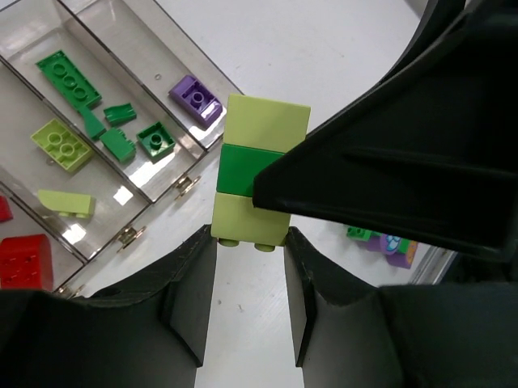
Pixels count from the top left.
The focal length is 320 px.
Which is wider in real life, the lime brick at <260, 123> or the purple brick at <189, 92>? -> the purple brick
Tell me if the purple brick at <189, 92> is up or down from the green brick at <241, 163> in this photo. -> up
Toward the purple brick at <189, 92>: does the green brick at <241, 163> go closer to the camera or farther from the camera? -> farther
